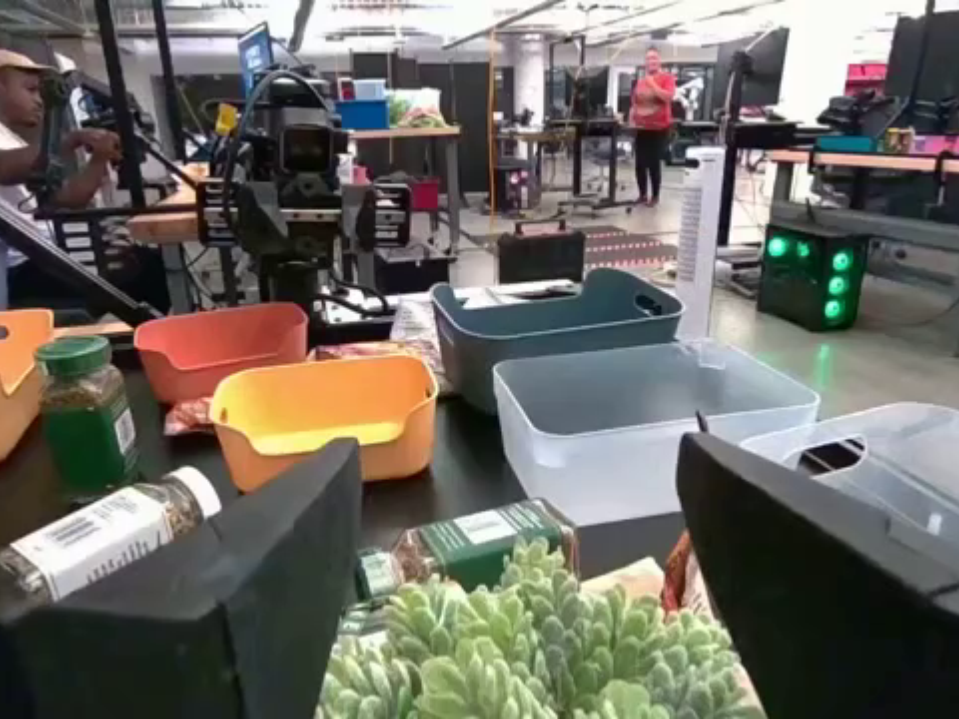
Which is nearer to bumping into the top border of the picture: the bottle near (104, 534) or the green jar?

the green jar

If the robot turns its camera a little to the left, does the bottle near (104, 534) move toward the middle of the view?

yes

